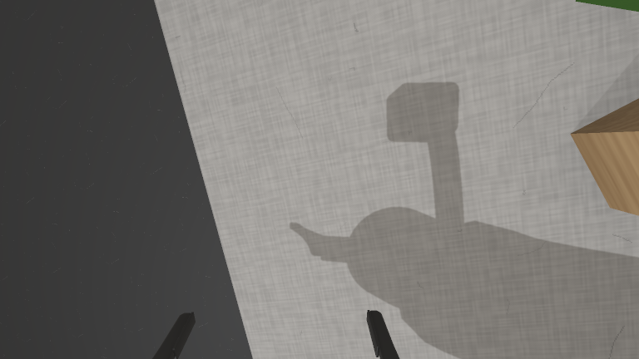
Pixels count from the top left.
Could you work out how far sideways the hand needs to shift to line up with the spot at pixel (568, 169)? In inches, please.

6.2 in right to line up with the spot at pixel (568, 169).

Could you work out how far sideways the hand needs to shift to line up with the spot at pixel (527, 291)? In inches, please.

5.8 in right to line up with the spot at pixel (527, 291).

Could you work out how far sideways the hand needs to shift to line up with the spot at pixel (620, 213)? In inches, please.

7.3 in right to line up with the spot at pixel (620, 213).

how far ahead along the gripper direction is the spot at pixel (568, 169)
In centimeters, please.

About 7.6 cm.

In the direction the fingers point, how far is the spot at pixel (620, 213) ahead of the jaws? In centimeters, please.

6.6 cm ahead.

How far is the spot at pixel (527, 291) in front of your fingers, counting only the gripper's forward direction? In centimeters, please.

The spot at pixel (527, 291): 6.5 cm.

